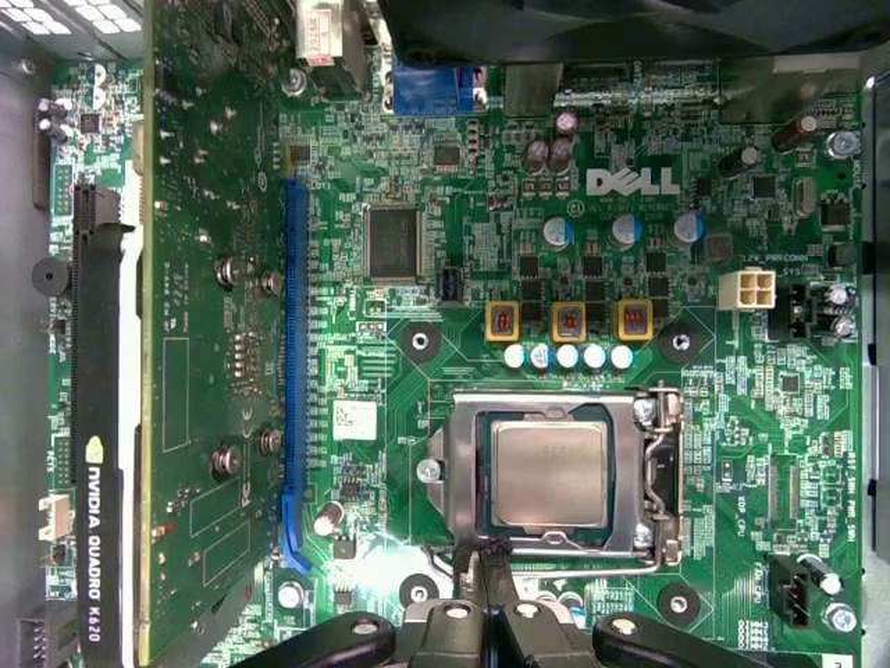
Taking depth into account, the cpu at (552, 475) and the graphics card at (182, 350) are 10.1cm apart.
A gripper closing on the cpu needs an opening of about 3.2cm.
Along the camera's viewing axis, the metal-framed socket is 15.5cm out.
